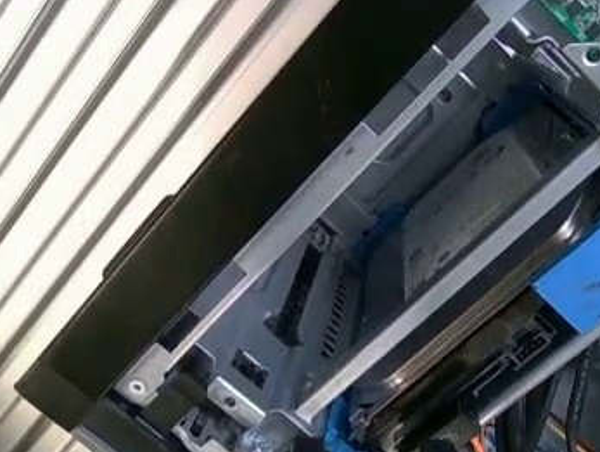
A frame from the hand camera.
the disk at (491, 314) z distance from camera:
17.6 centimetres
depth reading for point (191, 168):
34.2 centimetres
line length the disk at (491, 314) to point (191, 168):
20.2 centimetres
camera-to-point (99, 350) distance:
17.1 centimetres
point (514, 170) distance to camera:
23.0 centimetres
point (431, 395) compared to point (134, 109), nearer:
point (431, 395)
point (63, 251) z-depth:
36.7 centimetres
point (38, 238) depth:
36.6 centimetres
